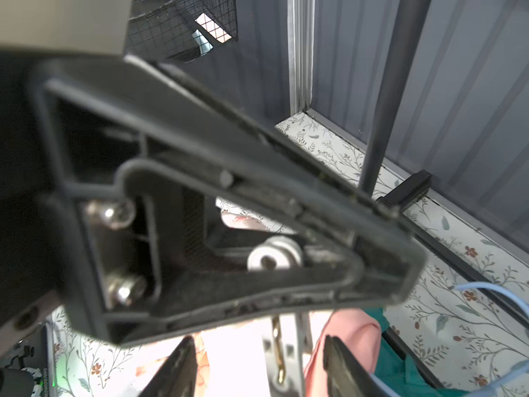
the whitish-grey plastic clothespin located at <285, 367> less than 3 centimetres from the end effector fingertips Yes.
